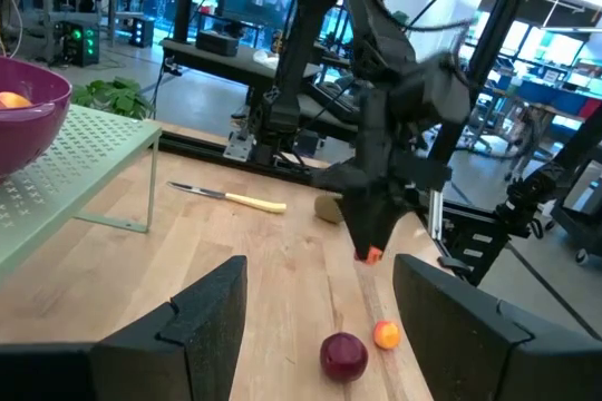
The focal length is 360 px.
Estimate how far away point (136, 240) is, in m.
0.483
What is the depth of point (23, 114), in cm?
20.2
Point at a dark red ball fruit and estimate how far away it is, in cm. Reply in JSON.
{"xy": [342, 352], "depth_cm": 35.3}
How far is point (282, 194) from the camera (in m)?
0.724
